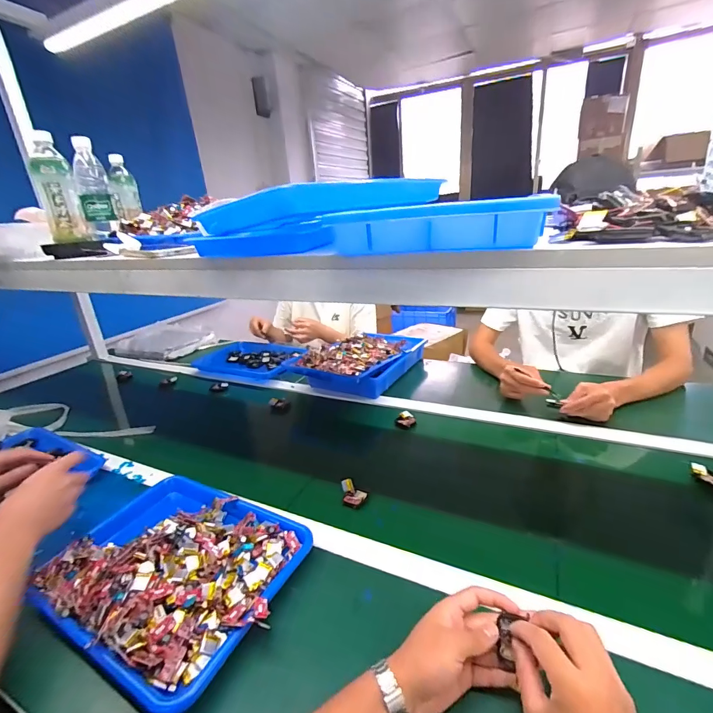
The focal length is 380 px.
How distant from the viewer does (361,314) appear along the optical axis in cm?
138.0

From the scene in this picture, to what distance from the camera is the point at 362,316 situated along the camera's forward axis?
1377 mm

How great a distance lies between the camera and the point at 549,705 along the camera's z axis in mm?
304

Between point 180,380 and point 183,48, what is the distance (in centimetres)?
190.6

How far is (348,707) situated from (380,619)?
0.14 meters

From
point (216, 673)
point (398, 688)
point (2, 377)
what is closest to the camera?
point (398, 688)

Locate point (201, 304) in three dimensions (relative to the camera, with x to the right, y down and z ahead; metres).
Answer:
(-0.842, -0.284, 2.079)

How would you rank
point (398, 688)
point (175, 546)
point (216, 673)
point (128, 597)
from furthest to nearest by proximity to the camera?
point (175, 546), point (128, 597), point (216, 673), point (398, 688)

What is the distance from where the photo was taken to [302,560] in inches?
20.22

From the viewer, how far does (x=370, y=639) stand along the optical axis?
1.479ft

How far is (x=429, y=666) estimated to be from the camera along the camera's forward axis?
352 millimetres

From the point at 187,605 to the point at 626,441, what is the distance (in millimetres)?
799

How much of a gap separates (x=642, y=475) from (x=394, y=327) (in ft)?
6.43

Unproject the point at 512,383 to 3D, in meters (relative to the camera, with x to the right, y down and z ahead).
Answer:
(0.351, 0.061, 0.859)

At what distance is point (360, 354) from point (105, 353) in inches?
41.12

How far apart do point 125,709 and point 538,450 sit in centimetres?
83.9

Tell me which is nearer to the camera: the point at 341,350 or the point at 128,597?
the point at 128,597

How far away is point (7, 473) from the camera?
2.076 feet

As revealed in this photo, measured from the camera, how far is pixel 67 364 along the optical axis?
5.867 ft

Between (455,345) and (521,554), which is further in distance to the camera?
(455,345)

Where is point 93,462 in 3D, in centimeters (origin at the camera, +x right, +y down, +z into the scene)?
(-51.5, 20.7, 74.9)

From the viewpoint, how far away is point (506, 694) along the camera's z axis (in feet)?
1.21

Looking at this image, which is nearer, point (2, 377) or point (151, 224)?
point (151, 224)
